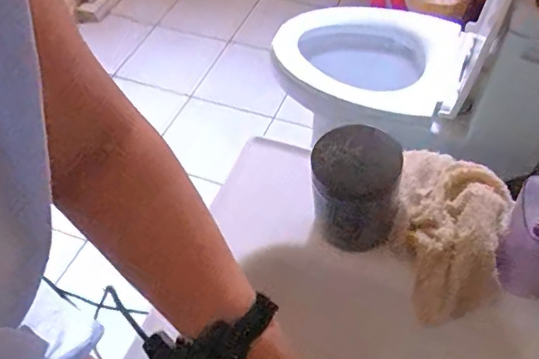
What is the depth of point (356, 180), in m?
0.445
